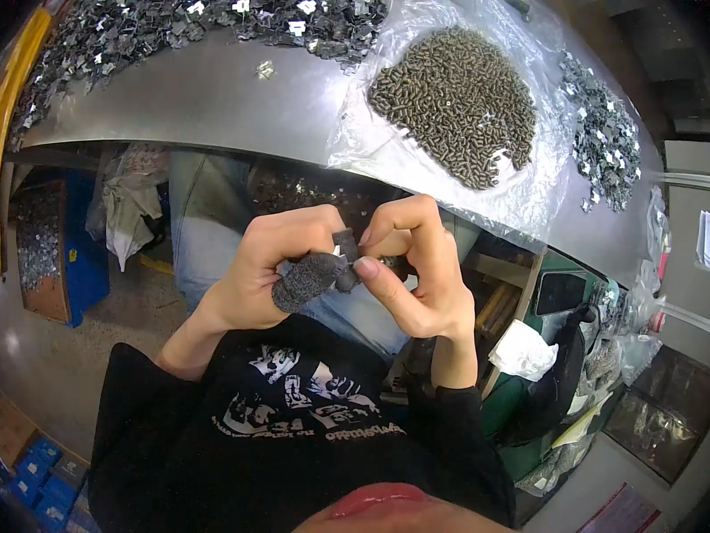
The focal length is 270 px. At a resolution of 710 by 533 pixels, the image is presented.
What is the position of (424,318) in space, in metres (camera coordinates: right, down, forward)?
(0.049, 0.037, 0.187)

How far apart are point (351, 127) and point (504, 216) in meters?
0.227

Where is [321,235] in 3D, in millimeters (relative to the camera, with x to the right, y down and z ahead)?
(-19, -18, 157)

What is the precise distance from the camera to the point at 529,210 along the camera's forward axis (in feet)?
1.080

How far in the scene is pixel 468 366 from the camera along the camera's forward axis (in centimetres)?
31.6

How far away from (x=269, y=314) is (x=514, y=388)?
0.475m

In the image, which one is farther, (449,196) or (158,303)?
(158,303)

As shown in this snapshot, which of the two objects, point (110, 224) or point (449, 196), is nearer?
point (449, 196)

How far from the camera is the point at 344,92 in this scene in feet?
0.845

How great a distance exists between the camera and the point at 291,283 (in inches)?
6.23

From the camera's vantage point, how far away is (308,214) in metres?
0.171

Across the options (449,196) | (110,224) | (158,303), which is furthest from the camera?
(158,303)

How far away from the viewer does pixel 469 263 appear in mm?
591

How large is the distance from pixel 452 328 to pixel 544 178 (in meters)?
0.289

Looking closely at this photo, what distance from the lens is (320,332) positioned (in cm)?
43.5

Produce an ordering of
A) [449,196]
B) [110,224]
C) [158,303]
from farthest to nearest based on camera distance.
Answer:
1. [158,303]
2. [110,224]
3. [449,196]

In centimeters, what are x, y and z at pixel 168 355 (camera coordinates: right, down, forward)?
(-22.8, 10.8, 26.4)

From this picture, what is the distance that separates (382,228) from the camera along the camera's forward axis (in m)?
0.156

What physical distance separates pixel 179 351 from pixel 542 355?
53.6 centimetres

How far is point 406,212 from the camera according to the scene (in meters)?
0.151

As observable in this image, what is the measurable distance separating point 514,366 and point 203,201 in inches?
23.29

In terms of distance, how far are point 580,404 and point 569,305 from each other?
0.326 m
